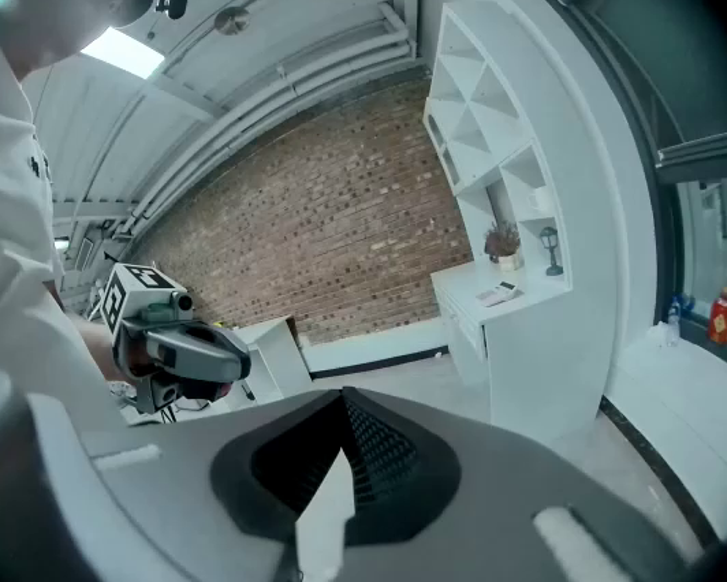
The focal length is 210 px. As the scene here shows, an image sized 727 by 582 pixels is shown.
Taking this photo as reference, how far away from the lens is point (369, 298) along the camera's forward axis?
1858 mm

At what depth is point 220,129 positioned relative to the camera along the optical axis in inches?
51.69

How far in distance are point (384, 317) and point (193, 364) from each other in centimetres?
178.5

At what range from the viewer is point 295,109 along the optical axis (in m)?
1.489

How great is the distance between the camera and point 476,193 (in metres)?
1.400

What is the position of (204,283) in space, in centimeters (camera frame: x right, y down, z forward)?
(-195.9, -9.9, 212.2)

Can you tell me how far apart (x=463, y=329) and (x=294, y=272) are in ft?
5.110

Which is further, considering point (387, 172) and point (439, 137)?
point (387, 172)

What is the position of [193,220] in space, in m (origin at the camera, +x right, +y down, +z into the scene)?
(-2.059, -0.879, 1.970)

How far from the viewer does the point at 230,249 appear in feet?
6.442

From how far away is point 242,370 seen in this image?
0.487 ft

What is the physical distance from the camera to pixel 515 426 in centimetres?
68.3

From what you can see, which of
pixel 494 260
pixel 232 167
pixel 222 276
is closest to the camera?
pixel 494 260

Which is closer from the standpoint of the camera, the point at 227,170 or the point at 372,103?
the point at 372,103

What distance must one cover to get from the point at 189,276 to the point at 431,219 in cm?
289.3

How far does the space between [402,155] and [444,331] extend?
1.560 metres

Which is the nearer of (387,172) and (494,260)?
(494,260)

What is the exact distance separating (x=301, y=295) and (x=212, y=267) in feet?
3.982

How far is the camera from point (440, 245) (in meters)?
1.669

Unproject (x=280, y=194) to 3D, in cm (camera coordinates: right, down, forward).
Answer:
(-77.3, -92.5, 176.2)

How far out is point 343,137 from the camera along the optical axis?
61.94 inches

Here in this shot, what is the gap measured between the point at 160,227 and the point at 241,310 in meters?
1.884

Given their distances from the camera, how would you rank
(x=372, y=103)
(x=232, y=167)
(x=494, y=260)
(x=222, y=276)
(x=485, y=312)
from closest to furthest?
(x=485, y=312) < (x=494, y=260) < (x=372, y=103) < (x=232, y=167) < (x=222, y=276)
